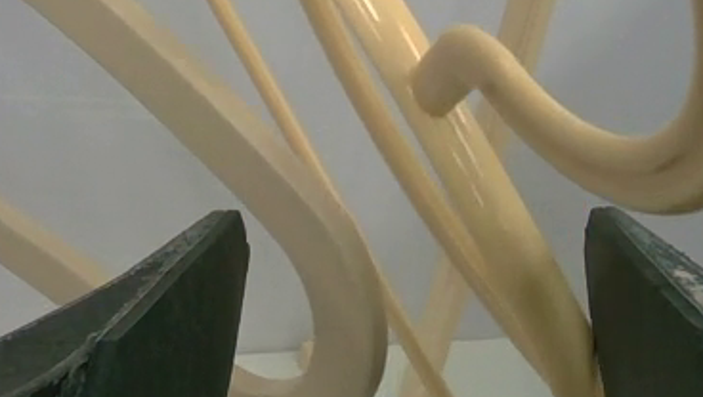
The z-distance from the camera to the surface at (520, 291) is 143 millimetres.
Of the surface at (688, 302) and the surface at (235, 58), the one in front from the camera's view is the surface at (688, 302).
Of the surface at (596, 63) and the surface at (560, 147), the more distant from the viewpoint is the surface at (596, 63).
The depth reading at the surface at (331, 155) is 631 millimetres.
